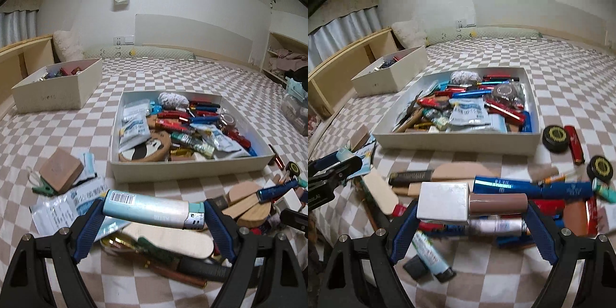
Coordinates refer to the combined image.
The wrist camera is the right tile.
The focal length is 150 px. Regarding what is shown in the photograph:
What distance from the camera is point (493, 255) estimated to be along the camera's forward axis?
13.2 cm

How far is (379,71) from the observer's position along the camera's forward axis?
42.9cm

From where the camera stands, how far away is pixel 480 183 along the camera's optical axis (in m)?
0.17

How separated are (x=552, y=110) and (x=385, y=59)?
0.86 meters

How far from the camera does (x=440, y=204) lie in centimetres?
10.0

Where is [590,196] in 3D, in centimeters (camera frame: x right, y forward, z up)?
(16.8, 13.0, -5.4)

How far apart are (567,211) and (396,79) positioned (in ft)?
2.00

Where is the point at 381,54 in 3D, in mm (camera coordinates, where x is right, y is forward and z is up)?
(-666, 853, 813)

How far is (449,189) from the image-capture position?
106 millimetres

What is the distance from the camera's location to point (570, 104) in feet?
0.86

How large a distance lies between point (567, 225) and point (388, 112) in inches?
15.63

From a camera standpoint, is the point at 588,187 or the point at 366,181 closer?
the point at 588,187

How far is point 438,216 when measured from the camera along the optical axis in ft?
0.31

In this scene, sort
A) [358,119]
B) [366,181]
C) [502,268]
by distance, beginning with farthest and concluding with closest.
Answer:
[358,119] → [366,181] → [502,268]

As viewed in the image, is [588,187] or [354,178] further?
[354,178]

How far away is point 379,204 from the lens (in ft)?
0.63

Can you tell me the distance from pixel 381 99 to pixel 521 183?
0.56 m
